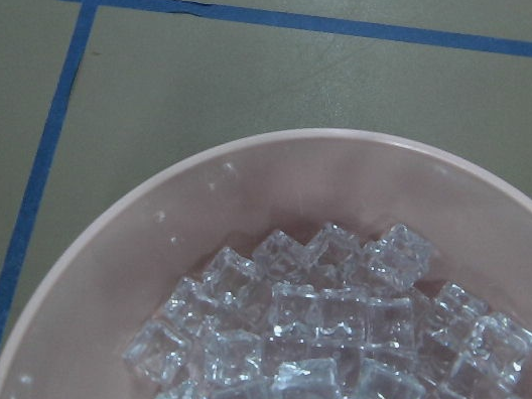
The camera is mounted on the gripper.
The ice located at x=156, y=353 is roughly 0.9 inches across.
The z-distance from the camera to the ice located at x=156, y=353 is 7.7 inches.
